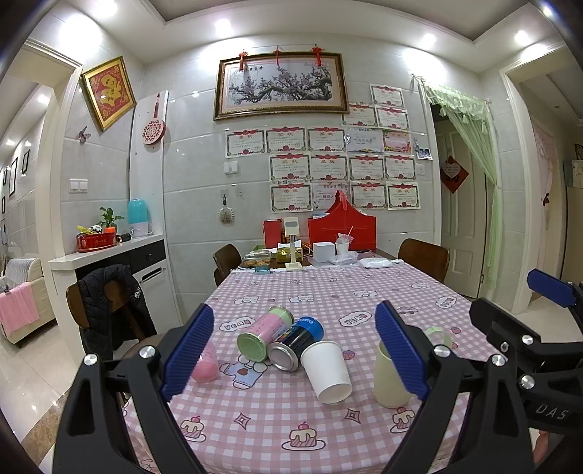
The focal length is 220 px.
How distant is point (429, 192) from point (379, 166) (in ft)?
1.551

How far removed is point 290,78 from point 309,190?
2.908 ft

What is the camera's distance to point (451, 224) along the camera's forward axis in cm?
211.1

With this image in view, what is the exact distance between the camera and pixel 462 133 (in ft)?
4.516

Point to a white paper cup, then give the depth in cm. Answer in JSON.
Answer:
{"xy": [327, 371], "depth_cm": 29.0}

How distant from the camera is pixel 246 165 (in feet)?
4.822

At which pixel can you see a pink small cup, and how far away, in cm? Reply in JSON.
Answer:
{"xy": [204, 366], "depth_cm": 31.9}

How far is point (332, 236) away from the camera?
4.385 feet

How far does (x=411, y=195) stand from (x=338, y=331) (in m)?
1.399

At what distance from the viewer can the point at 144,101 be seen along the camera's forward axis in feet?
4.343

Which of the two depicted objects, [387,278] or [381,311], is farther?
[387,278]

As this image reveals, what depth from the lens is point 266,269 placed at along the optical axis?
3.216 feet

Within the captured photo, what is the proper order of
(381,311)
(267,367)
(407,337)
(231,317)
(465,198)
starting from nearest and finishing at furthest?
(407,337)
(381,311)
(267,367)
(231,317)
(465,198)

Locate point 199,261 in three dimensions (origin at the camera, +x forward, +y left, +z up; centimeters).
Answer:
(157.6, 70.3, -13.4)

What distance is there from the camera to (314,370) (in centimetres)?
30.3

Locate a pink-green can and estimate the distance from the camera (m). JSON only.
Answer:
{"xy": [264, 334], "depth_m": 0.396}

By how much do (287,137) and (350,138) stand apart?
0.447 meters

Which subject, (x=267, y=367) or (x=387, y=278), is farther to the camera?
(x=387, y=278)

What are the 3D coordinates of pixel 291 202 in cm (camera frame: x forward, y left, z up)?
(151.1, 1.2, 28.2)

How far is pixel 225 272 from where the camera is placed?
1.015m

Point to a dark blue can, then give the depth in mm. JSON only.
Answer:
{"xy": [297, 343], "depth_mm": 364}
